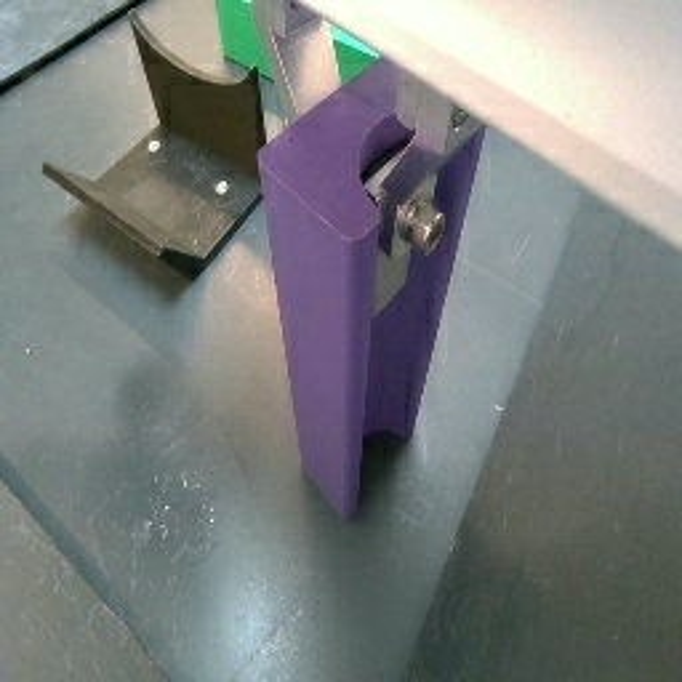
Q1. How far is point (440, 435) located from point (531, 206) (mm)?
A1. My estimate is 168mm.

Q2. At what distance from the camera does point (531, 206) appear (mm)?
A2. Approximately 314mm.

Q3. whats closer to the camera point (440, 435) or point (344, 598)
A3. It's point (344, 598).

Q4. Which is closer to where the photo was taken from, point (185, 145) or point (323, 619)?
A4. Should be point (323, 619).

Q5. Where along the depth axis is point (414, 107), counting from the camera (mm)?
A5. Depth: 119mm.

